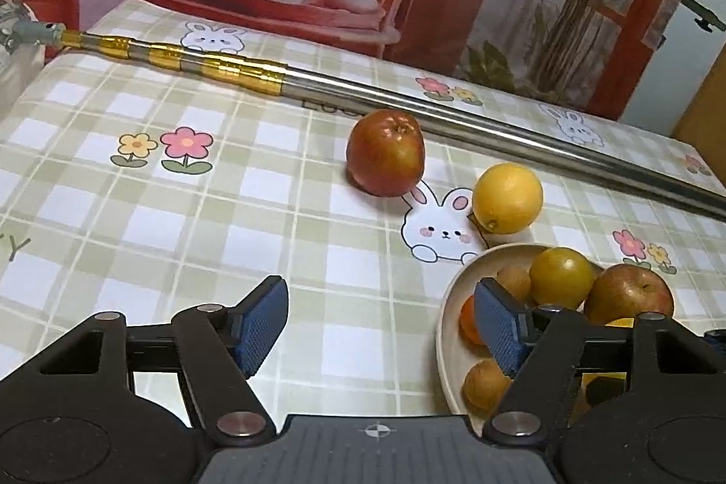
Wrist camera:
i want the lemon at pixel column 506, row 192 where the large red-brown apple at pixel column 385, row 150 is. how far left/right, up/down and forward/back in camera terms?

left: 90 mm / up: 30 mm / back: 6 mm

With the gripper fingers opening to 100 mm, is the large red-brown apple narrow enough to fit between them? Answer yes or no.

yes

